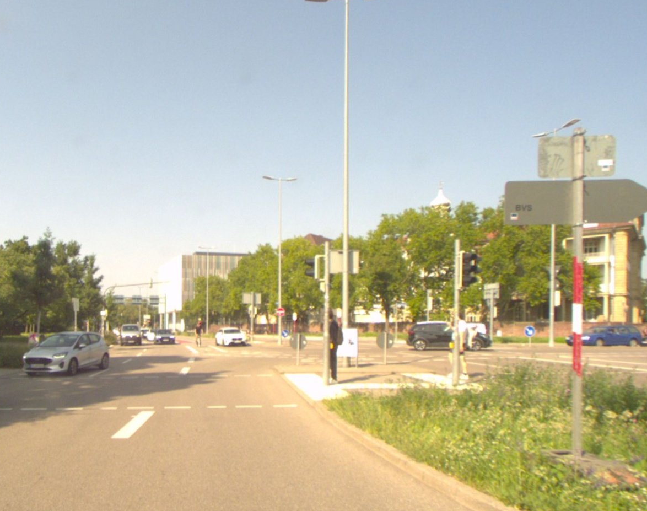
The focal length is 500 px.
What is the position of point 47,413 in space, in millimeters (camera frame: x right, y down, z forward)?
(-5285, 2999, 8424)

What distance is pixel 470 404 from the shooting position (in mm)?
7284

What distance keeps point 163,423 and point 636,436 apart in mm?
6193

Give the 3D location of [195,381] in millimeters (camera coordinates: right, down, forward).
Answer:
(-3701, 3644, 14066)

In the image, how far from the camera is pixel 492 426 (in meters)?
6.36

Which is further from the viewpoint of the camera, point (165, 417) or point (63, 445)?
point (165, 417)

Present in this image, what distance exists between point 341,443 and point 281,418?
1.92 m

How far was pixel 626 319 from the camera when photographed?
82194mm

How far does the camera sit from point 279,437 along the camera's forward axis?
23.6ft

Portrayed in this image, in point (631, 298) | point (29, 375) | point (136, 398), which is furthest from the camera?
point (631, 298)

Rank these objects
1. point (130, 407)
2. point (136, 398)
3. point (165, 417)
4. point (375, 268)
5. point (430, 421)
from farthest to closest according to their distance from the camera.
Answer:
point (375, 268)
point (136, 398)
point (130, 407)
point (165, 417)
point (430, 421)

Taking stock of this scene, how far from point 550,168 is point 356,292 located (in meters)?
78.1

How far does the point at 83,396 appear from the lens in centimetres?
1083

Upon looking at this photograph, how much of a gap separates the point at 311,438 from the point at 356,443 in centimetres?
91

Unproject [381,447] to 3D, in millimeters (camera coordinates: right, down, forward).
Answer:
(645, 2305, 6233)

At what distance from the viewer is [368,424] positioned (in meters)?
6.97

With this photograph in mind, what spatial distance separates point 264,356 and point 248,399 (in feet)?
49.3

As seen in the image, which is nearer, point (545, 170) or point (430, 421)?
point (545, 170)

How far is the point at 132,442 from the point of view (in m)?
6.48

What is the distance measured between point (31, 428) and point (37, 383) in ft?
23.1

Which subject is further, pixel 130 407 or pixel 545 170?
pixel 130 407

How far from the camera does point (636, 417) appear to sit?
6620mm

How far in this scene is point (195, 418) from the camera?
8440 millimetres
